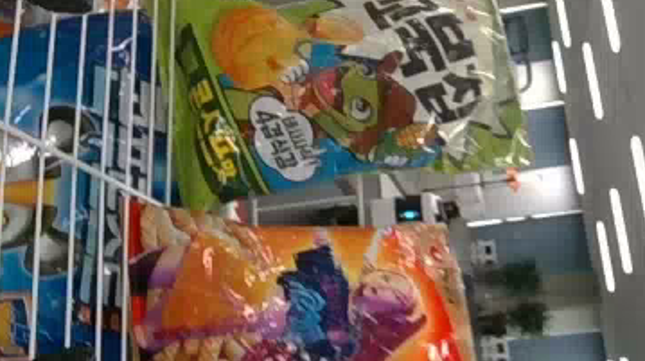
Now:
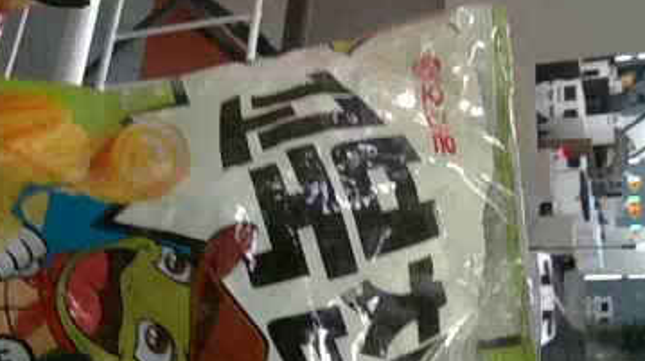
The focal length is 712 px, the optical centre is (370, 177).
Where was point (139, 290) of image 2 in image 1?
[350, 85]
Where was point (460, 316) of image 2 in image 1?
[488, 89]
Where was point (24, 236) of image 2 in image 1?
[301, 62]
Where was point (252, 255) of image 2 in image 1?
[402, 64]
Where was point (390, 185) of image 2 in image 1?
[453, 33]
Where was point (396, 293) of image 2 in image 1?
[462, 77]
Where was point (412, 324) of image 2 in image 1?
[470, 89]
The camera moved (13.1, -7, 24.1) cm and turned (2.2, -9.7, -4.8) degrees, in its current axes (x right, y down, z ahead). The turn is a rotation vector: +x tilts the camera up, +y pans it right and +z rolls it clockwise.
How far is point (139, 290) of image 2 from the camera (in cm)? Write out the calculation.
Match in image 1: (350, 85)
Lens distortion: small
Without the rotation = (350, 85) rotated by (-2.2, 9.7, 4.8) degrees = (478, 116)
Disparity in x = 478 - 139 = 339 px
Pixels from centre = 478 - 370 = 108 px
Depth = (focal length * move right - pixels from centre * move ahead) / disparity = (712 * 13.1 - 108 * 24.1) / 339 = (9327.2 - 2602.8) / 339 = 6724.4 / 339 = 19.8 cm
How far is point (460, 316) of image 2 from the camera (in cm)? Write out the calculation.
Match in image 1: (488, 89)
Lens distortion: small
Without the rotation = (488, 89) rotated by (-2.2, 9.7, 4.8) degrees = (622, 129)
Disparity in y = 129 - 316 = -187 px
Pixels from centre = 129 - 177 = -48 px
Depth = (focal length * move down - pixels from centre * move ahead) / disparity = (712 * (-7) - (-48) * 24.1) / (-187) = (-4984 - (-1156.8)) / (-187) = -3827.2 / (-187) = 20.5 cm
